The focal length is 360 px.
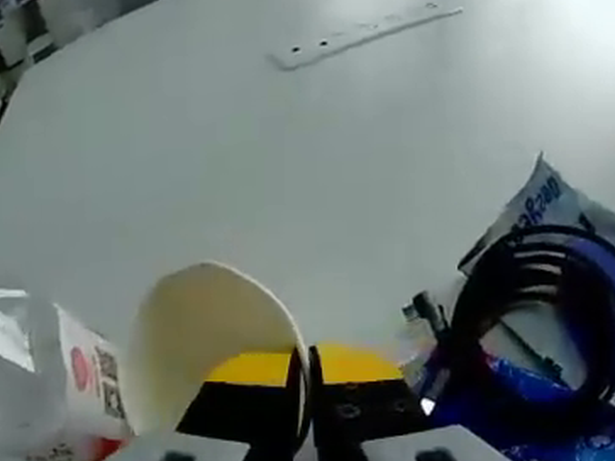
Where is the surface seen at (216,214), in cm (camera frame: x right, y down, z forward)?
(-6.5, -1.1, 24.9)

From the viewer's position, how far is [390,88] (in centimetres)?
30.8

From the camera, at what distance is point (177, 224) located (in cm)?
24.9

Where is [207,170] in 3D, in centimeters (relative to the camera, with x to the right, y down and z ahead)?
(-8.1, -4.7, 27.8)

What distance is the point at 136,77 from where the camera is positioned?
416 mm

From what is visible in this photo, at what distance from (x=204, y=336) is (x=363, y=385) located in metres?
0.06

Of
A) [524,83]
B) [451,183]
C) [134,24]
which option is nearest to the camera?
[451,183]

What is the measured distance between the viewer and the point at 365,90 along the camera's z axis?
311mm

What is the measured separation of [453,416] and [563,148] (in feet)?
0.75

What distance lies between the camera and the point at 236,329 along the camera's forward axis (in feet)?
0.36

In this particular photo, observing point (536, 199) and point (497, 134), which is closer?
point (536, 199)

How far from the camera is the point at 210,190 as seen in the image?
0.865 ft

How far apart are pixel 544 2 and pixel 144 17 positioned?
0.79 meters

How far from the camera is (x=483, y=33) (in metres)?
0.36

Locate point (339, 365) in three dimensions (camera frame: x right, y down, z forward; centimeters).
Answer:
(0.9, 3.9, 9.9)

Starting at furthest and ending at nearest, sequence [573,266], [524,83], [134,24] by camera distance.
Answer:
[134,24] > [524,83] > [573,266]

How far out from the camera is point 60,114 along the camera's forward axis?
0.40 meters

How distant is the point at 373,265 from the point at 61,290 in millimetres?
229

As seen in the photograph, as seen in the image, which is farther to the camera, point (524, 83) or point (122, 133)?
point (122, 133)

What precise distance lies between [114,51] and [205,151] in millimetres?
415

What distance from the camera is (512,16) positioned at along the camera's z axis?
0.39 m
